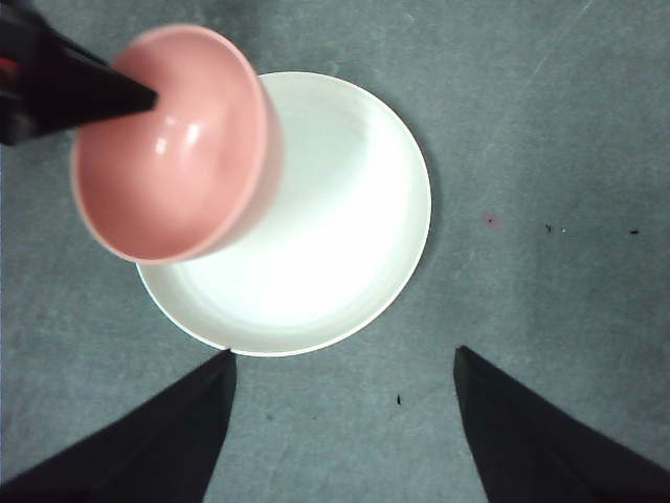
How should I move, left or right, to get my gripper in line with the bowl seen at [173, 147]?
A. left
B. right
A
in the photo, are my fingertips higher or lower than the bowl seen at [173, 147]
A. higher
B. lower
B
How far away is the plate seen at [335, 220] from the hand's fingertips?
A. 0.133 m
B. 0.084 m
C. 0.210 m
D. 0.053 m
C
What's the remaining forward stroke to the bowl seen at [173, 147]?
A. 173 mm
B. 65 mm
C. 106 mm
A
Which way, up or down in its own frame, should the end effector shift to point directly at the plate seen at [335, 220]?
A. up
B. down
B
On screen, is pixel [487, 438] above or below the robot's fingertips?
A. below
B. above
A
